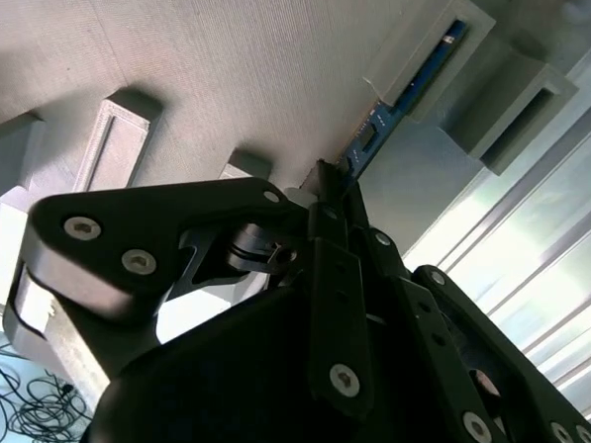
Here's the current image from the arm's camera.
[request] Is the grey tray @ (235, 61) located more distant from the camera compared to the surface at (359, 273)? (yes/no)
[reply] yes
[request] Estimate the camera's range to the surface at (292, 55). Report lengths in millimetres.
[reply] 135 mm, roughly.
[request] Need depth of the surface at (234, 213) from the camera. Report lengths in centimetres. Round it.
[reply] Estimated at 10 cm.
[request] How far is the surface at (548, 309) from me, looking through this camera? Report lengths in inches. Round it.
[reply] The camera is 8 in from the surface at (548, 309).
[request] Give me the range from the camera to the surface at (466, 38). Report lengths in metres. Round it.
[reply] Its depth is about 0.11 m.
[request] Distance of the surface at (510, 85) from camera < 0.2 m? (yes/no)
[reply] yes
